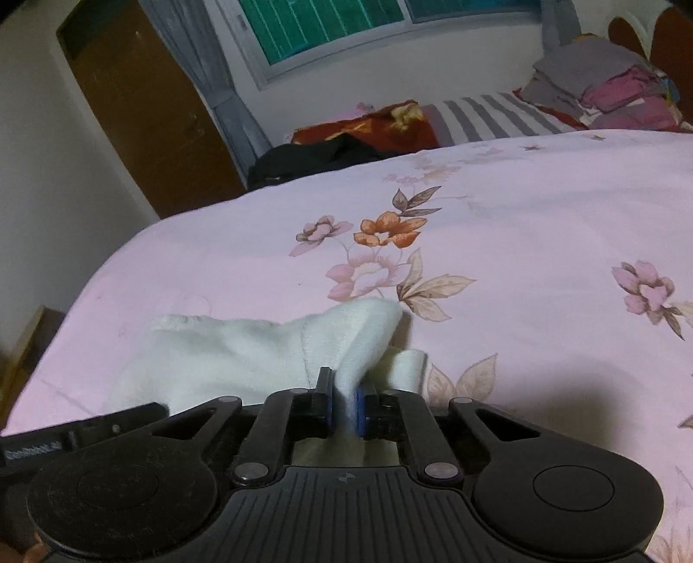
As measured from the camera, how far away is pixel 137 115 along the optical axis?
4.996 ft

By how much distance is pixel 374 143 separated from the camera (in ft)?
3.14

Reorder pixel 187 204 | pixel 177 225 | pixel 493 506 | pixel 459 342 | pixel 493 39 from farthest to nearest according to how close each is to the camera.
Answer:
pixel 187 204, pixel 493 39, pixel 177 225, pixel 459 342, pixel 493 506

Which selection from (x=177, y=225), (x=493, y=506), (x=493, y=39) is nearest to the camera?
(x=493, y=506)

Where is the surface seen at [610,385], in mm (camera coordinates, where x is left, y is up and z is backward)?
(-129, -42, -115)

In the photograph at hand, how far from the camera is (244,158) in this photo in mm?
1610

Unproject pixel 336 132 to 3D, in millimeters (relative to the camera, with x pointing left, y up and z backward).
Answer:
(40, 660, -1163)

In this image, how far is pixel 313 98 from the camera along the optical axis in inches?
59.28

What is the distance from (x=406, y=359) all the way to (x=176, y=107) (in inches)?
82.13

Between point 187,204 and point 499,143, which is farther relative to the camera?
point 187,204

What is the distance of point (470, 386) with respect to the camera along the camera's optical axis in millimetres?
148

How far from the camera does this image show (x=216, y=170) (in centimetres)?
181.3

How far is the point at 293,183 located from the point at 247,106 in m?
1.56

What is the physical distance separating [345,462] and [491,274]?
14.4 cm

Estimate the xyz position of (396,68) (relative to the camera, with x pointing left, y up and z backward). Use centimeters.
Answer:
(-25.6, 118.8, -134.8)

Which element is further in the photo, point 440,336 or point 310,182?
point 310,182

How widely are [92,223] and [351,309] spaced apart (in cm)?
235.5

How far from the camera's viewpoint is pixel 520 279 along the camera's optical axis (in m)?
0.18

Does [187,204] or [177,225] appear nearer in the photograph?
[177,225]

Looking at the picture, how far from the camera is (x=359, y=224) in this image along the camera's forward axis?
0.27 metres

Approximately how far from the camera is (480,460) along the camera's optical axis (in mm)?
63

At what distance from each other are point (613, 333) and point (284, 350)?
18.0cm

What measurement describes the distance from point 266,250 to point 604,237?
0.29m
